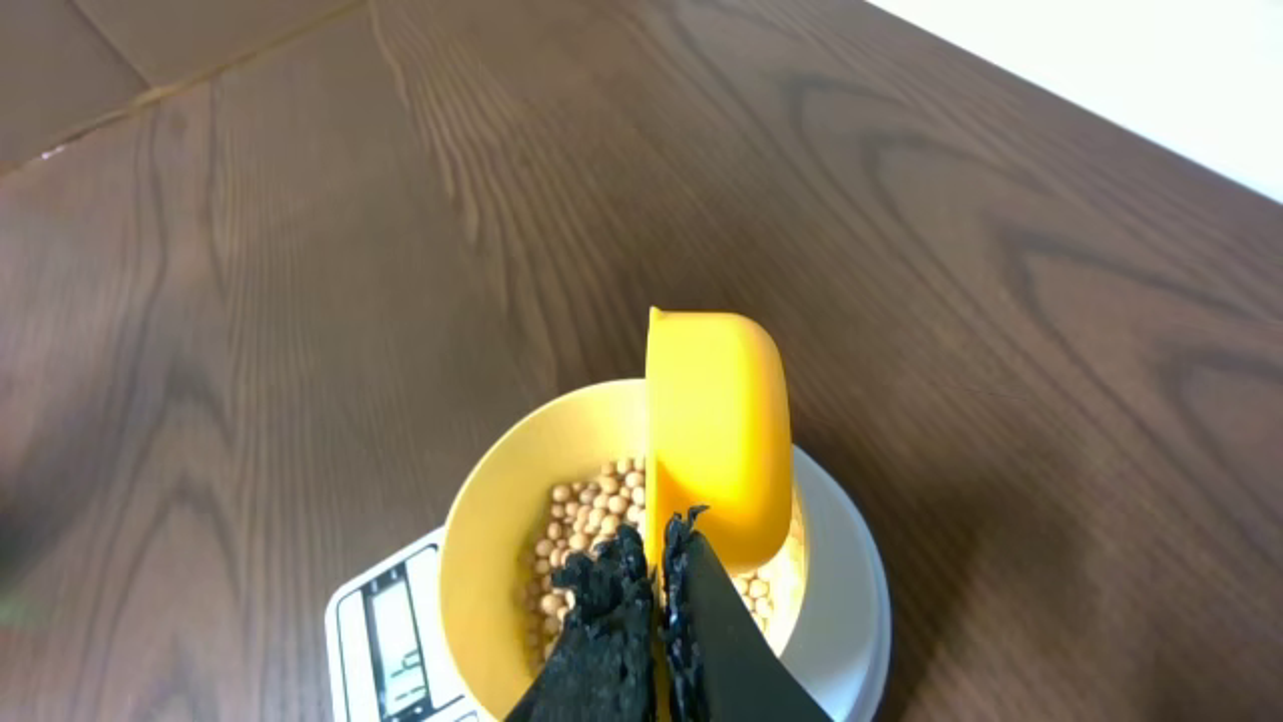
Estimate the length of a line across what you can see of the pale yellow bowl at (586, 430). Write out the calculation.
Actual size ≈ 10.1 cm
Edges: (456, 666), (594, 385)
Size in the image = √((594 - 456)² + (666 - 385)²) = 313 px
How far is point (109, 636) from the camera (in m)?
0.328
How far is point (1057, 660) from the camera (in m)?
0.224
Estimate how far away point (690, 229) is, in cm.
39.6
